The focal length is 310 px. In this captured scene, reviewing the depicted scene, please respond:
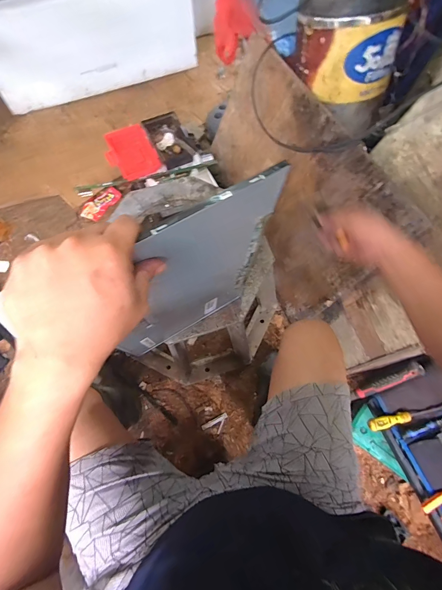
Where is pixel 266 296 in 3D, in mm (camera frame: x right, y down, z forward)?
(134, 6, 932)

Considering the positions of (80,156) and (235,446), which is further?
(80,156)

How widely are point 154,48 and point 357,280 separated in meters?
1.226

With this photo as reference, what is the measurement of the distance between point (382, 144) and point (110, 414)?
0.852m

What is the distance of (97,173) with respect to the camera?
4.048 ft

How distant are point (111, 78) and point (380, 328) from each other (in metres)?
1.361

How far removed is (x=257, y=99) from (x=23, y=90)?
950 mm

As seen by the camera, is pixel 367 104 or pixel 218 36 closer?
pixel 367 104

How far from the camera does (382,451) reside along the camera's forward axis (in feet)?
2.811

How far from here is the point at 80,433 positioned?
1.507 feet

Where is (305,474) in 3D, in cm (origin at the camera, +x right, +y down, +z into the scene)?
(12.7, 26.9, 46.9)

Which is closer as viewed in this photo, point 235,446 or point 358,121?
point 358,121

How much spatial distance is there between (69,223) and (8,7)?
2.432ft

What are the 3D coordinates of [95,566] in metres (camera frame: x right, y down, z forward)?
(-0.168, 0.364, 0.421)

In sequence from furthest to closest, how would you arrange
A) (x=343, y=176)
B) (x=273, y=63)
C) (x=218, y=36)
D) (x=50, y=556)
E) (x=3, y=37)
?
(x=3, y=37) → (x=218, y=36) → (x=273, y=63) → (x=343, y=176) → (x=50, y=556)

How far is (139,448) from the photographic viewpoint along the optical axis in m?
0.519

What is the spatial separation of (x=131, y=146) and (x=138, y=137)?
4.1 centimetres

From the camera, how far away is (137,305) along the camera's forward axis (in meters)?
0.246

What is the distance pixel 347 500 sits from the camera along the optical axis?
0.458 metres

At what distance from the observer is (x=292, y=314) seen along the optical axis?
3.339ft

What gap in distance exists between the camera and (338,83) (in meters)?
0.745

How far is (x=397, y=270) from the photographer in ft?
1.491

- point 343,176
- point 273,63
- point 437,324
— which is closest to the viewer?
point 437,324
